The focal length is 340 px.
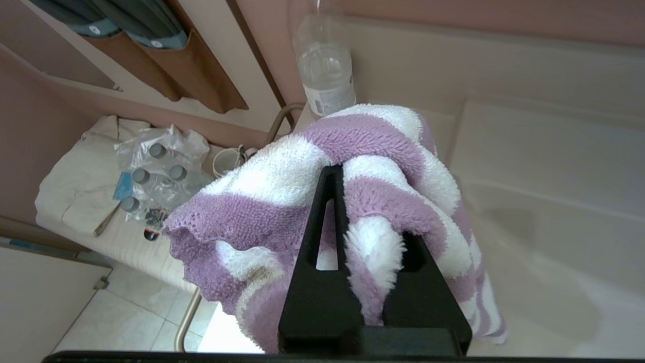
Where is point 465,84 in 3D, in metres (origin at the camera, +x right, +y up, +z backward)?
(0.176, 0.119, -0.411)

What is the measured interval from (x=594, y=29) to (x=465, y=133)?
0.146m

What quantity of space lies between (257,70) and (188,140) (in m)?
0.555

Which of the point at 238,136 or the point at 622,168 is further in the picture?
the point at 238,136

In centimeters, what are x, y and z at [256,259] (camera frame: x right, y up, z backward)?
(-2.6, -3.1, -13.1)

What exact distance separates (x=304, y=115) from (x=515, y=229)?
32.7 centimetres

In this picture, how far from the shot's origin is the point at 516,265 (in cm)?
40.9

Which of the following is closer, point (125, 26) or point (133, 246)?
point (125, 26)

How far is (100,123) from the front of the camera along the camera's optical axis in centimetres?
110.1

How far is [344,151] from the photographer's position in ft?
0.388

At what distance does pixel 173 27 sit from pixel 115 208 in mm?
714

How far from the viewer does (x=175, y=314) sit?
4.146ft

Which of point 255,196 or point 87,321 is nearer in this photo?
point 255,196

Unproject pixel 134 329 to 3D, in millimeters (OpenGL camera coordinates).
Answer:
(-727, -572, -1272)

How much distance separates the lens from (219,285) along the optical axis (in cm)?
13.6

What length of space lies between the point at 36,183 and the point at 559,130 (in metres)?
1.352

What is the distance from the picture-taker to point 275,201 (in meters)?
0.122

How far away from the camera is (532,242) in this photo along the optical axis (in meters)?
0.405

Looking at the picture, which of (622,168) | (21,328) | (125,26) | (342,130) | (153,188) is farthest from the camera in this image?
(21,328)

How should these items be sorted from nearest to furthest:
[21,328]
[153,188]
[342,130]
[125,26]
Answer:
[342,130]
[125,26]
[153,188]
[21,328]

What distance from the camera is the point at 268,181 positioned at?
0.123 m

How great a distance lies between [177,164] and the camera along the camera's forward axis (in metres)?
0.758

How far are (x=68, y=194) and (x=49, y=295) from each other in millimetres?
469
